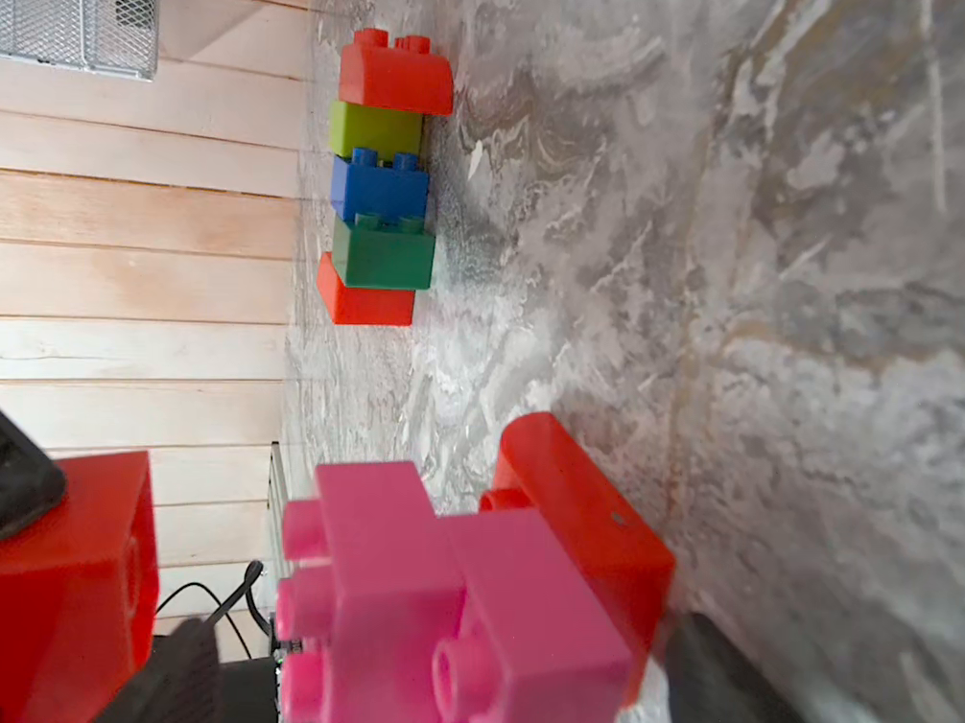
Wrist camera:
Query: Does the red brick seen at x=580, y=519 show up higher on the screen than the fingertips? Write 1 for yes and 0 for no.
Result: 1.
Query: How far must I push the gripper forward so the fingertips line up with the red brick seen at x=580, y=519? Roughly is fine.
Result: 1 in.
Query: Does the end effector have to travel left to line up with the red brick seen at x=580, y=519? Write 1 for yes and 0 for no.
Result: 0
